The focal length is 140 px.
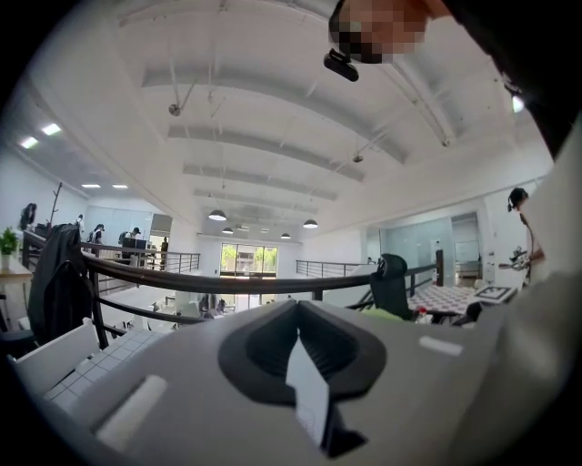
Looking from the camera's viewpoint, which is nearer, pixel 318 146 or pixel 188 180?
pixel 318 146

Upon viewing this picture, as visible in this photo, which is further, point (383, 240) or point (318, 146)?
point (383, 240)

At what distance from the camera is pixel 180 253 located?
160.20 inches

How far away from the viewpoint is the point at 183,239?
4532mm

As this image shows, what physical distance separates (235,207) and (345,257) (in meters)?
4.78

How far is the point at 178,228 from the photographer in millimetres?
4249

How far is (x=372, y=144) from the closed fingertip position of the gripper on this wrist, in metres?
3.26

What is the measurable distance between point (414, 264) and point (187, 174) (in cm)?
817.6

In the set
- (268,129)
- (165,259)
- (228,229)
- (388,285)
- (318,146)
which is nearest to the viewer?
(388,285)

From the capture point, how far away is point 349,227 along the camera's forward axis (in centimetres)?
456.5

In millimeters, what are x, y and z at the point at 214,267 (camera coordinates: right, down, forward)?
(-3531, 1510, 5570)

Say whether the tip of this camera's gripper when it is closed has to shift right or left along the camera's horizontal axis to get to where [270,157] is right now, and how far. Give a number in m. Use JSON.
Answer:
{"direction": "left", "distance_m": 0.596}

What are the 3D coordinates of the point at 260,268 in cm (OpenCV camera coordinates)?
(-147.6, 157.2, 603.6)

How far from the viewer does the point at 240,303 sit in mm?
5530

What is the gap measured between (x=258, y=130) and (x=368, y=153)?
2.66m

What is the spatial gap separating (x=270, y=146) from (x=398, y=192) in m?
3.50

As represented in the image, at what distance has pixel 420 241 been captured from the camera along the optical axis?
3840 mm

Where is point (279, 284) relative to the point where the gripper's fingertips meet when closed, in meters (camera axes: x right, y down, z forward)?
(-0.081, 0.225, 0.611)

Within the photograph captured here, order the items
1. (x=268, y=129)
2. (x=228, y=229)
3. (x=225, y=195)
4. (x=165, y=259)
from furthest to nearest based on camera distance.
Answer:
(x=228, y=229) → (x=225, y=195) → (x=165, y=259) → (x=268, y=129)

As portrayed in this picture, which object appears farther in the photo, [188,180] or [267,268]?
[267,268]

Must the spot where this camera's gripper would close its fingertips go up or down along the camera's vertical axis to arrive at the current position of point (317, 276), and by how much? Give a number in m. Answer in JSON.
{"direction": "down", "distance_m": 1.738}

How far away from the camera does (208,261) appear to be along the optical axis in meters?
5.54

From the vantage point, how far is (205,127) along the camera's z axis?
7.356ft

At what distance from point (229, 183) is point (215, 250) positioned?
320.5 centimetres

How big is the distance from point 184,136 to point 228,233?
424.7cm

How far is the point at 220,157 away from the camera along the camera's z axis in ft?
10.45

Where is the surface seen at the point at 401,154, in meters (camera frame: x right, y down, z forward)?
(2.689, -1.969, 2.604)
